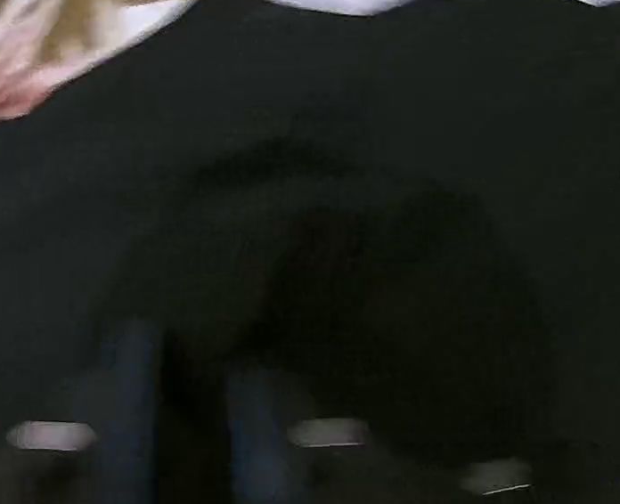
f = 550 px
Operator: Which one is more in the foreground, the point at <340, 9> or the point at <572, 236>?
Robot: point at <572, 236>
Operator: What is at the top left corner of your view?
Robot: Something blurry, pinkish and cream-coloured
Operator: From the camera, how far is the point at <455, 174> (m)?
Robot: 0.116
Operator: Camera-to-point at <314, 434> range (m)?
Robot: 0.088
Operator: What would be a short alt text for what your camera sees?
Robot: Blurry, dark close-up with pale patches
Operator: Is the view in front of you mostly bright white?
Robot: No, mostly black
